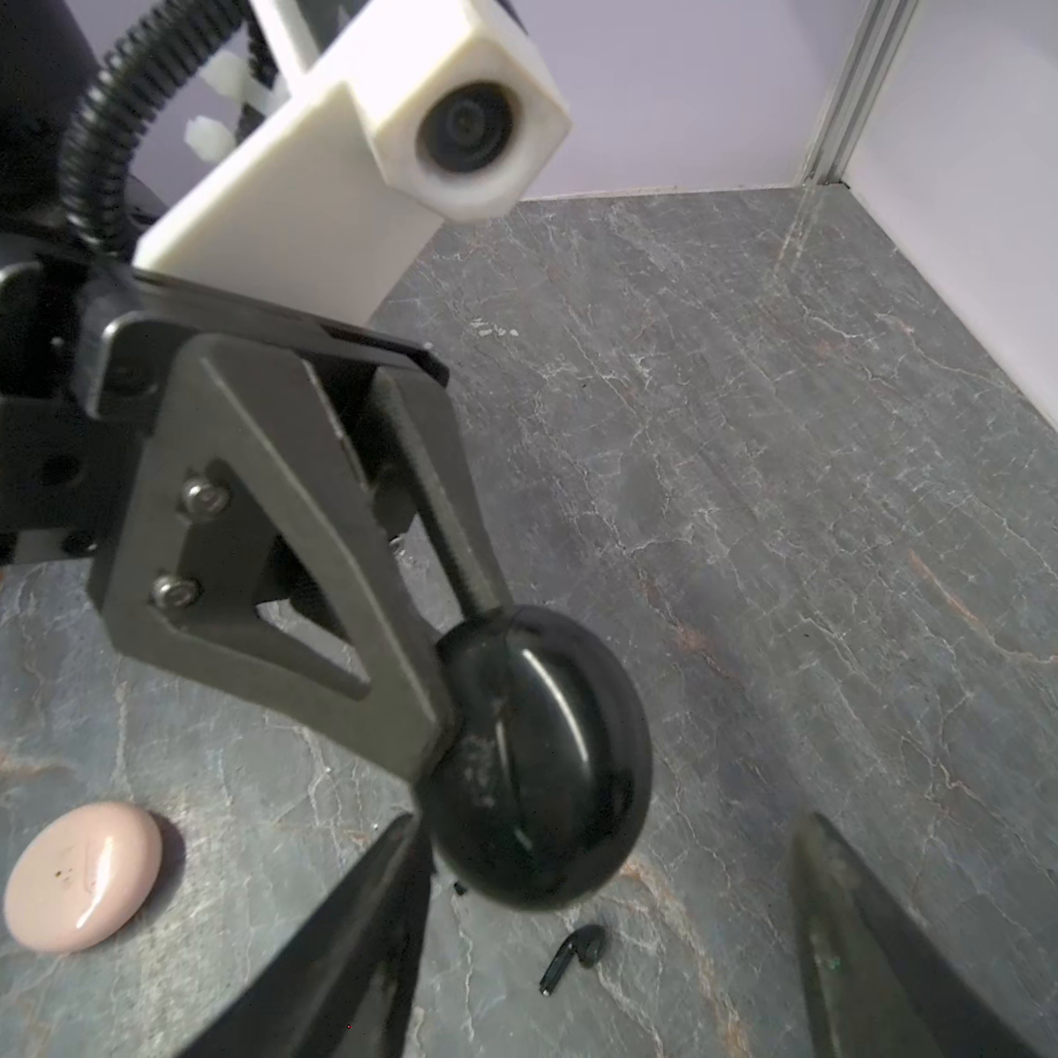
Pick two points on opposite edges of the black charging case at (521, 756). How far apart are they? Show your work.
Actual span: about 3.5 cm
Opposite edges: (449, 747), (650, 774)
Apparent span = sqrt((650 - 449)^2 + (774 - 747)^2) = 203 px
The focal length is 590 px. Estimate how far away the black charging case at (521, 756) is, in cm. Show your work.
Depth = focal length * actual span / apparent span = 590 * 3.5 / 203 = 10.2 cm
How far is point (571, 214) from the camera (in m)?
0.55
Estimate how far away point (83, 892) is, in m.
0.23
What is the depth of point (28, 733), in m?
0.27
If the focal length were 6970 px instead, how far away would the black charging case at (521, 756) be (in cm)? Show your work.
Depth = focal length * actual span / apparent span = 6970 * 3.5 / 203 = 120.2 cm
